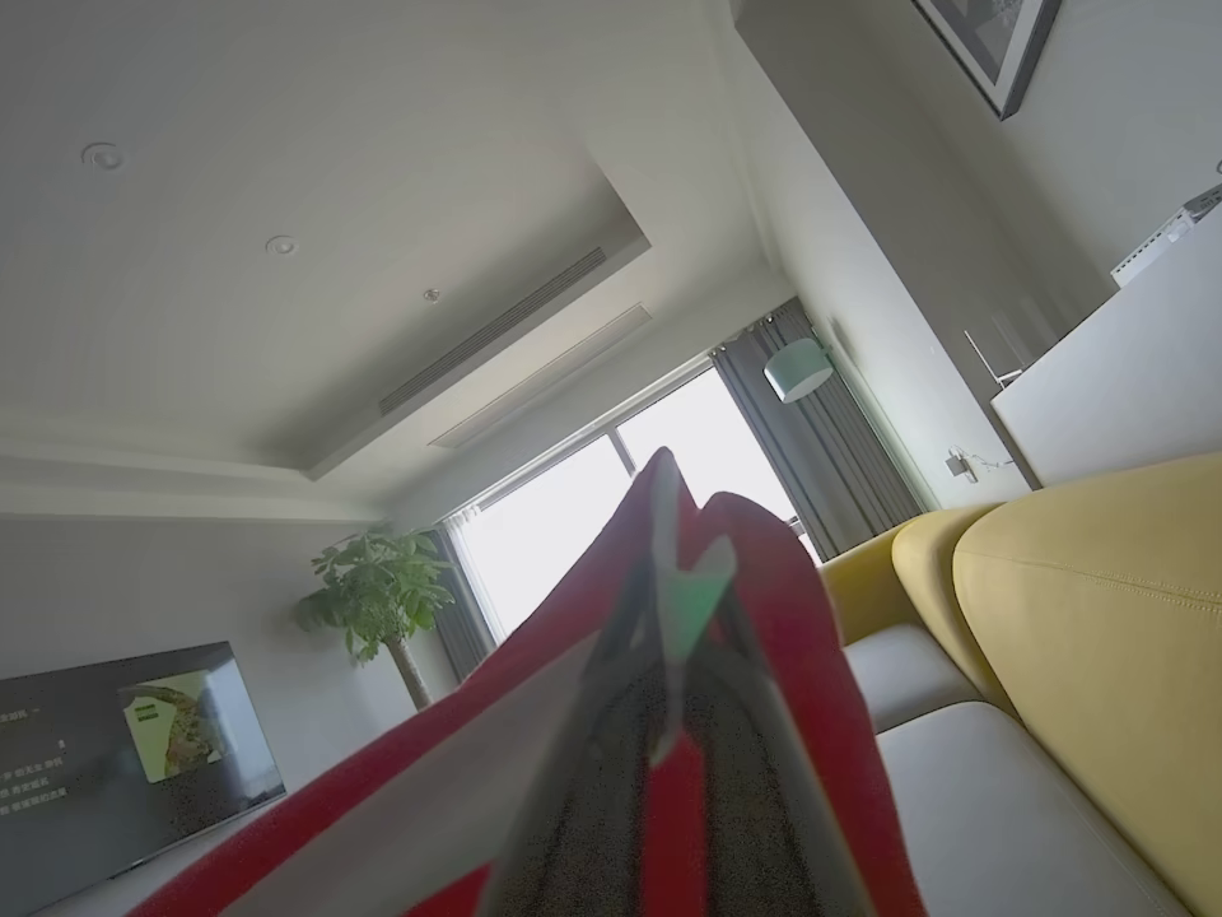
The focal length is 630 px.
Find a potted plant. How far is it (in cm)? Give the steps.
Position in the image: (379, 596)
Edge pixels: (311, 593), (434, 624)
Size in the image = √((434 - 311)² + (624 - 593)²) = 127 px
True size ≈ 61.3 cm
Distance from the camera = focal length × true size / size in the image = 630 × 61.3 / 127 = 304.1 cm
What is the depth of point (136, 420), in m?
2.34
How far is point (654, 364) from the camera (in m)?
3.31
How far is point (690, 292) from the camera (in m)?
3.21
